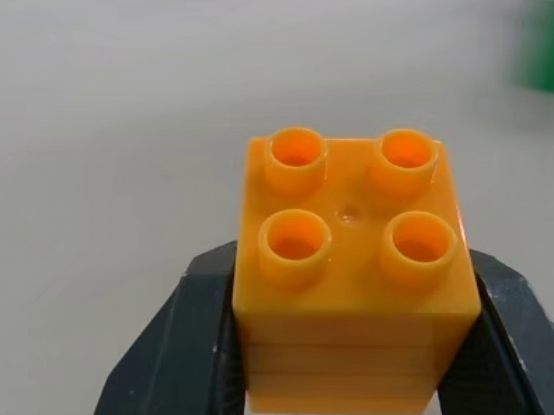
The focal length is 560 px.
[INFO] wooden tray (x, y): Not in the image.
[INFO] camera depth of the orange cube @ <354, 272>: 0.08 meters.
